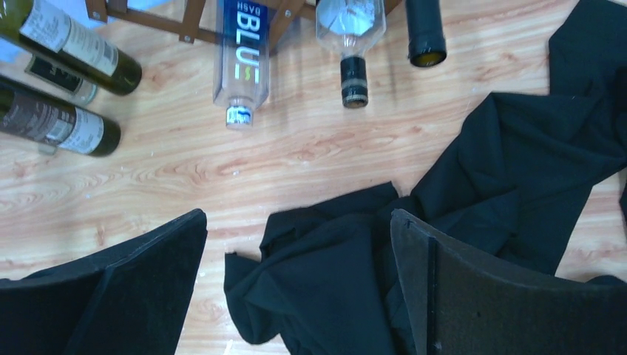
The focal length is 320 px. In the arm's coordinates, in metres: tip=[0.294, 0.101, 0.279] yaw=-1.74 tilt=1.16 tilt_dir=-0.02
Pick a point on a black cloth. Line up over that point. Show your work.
Black cloth: pixel (501, 192)
Going straight down, the gripper lands at: (358, 240)
Error right in the image ≈ 0.142 m
Error up in the image ≈ 0.051 m
Image right, in the arm's axes = (cos(yaw), sin(yaw)) = (cos(-1.74), sin(-1.74)) = (-0.168, -0.986)
Image up, in the arm's axes = (-sin(yaw), cos(yaw)) = (0.986, -0.168)
Move = error right × image right + error up × image up = 0.142 × (-0.168, -0.986) + 0.051 × (0.986, -0.168) = (0.026, -0.149) m
New position = tip + move = (0.294, 0.101) + (0.026, -0.149) = (0.320, -0.048) m
Distance to move = √(0.026² + (-0.149)²) = 0.151 m
Lined up to begin with (within 0.02 m)? 0.151 ≥ 0.02, so no
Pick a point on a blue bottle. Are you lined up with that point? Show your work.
Blue bottle: pixel (242, 53)
Going straight down, the gripper lands at: (358, 240)
Error right in the image ≈ -0.133 m
Error up in the image ≈ 0.226 m
Image right, in the arm's axes = (cos(yaw), sin(yaw)) = (cos(-1.74), sin(-1.74)) = (-0.168, -0.986)
Image up, in the arm's axes = (-sin(yaw), cos(yaw)) = (0.986, -0.168)
Move = error right × image right + error up × image up = -0.133 × (-0.168, -0.986) + 0.226 × (0.986, -0.168) = (0.245, 0.093) m
New position = tip + move = (0.294, 0.101) + (0.245, 0.093) = (0.539, 0.194) m
Distance to move = √(0.245² + 0.093²) = 0.262 m
Lined up (within 0.02 m)? 0.262 ≥ 0.02, so no
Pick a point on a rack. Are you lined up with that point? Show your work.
Rack: pixel (188, 31)
Going straight down, the gripper lands at: (358, 240)
Error right in the image ≈ -0.218 m
Error up in the image ≈ 0.276 m
Image right, in the arm's axes = (cos(yaw), sin(yaw)) = (cos(-1.74), sin(-1.74)) = (-0.168, -0.986)
Image up, in the arm's axes = (-sin(yaw), cos(yaw)) = (0.986, -0.168)
Move = error right × image right + error up × image up = -0.218 × (-0.168, -0.986) + 0.276 × (0.986, -0.168) = (0.309, 0.169) m
New position = tip + move = (0.294, 0.101) + (0.309, 0.169) = (0.603, 0.270) m
Distance to move = √(0.309² + 0.169²) = 0.352 m
Lined up (within 0.02 m)? 0.352 ≥ 0.02, so no
